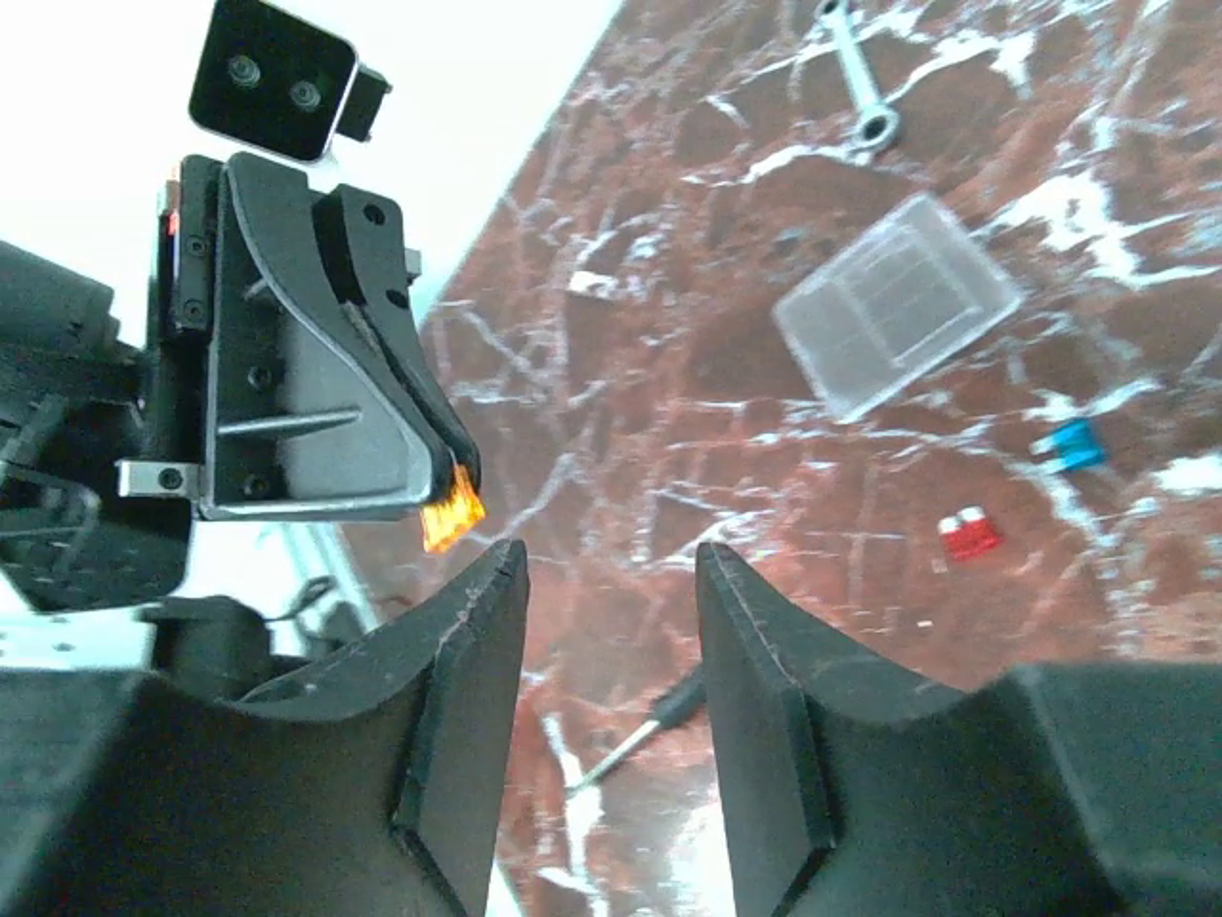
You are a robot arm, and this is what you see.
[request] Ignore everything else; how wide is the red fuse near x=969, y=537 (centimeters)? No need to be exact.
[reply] Somewhere near 2 cm.
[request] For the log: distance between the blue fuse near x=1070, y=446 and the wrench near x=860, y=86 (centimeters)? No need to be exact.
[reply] About 25 cm.
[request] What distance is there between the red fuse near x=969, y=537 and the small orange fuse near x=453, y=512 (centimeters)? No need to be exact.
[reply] They're about 21 cm apart.
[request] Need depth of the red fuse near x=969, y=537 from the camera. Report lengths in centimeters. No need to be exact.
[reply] 29 cm from the camera.
